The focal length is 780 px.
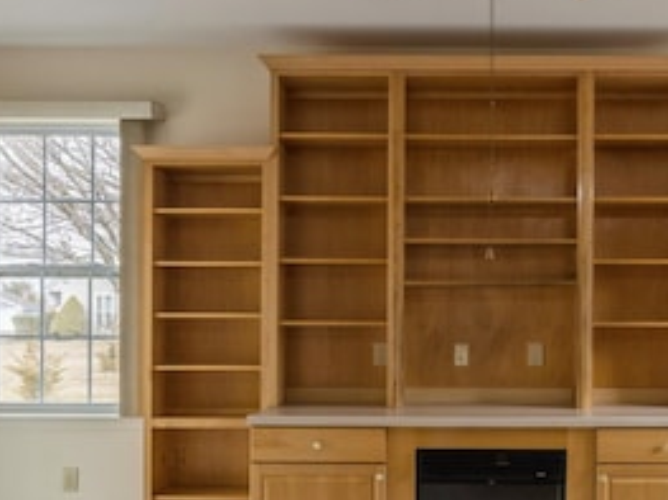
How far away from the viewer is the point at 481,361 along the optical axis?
4.03 metres

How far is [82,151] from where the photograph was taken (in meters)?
4.57

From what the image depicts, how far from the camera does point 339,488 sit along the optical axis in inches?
138

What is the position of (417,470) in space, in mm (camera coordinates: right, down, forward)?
(382, 1003, 3460)

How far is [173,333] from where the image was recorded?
4325mm

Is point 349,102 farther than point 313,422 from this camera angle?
Yes

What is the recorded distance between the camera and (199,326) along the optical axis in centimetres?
432

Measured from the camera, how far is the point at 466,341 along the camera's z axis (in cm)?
405

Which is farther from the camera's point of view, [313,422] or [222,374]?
[222,374]

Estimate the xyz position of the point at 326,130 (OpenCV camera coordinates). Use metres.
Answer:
(-0.01, -0.62, 4.32)

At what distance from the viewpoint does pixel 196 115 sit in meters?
4.44

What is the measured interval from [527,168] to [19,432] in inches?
119

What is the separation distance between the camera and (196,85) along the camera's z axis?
4.46 meters

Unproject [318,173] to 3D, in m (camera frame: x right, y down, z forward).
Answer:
(-0.05, -0.39, 4.28)

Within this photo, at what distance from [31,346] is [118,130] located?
1.25 m

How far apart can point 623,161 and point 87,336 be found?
3.00 meters

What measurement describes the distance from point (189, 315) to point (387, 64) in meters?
1.56

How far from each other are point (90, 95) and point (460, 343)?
2.35m

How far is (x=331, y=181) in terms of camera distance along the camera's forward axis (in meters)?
4.27

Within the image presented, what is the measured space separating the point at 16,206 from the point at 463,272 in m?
2.42
